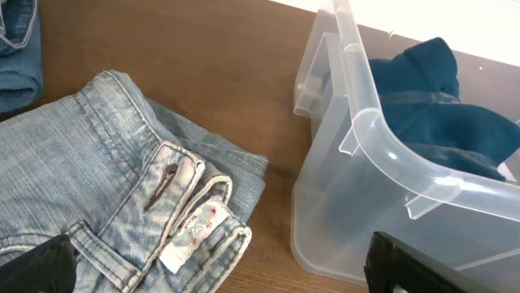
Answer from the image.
Facing the lens head-on, would the light denim at (57, 174) be off to your left or right?
Right.
Which side, left or right, should the arm veer to deliberately nudge the light denim at (57, 174)?
Left.
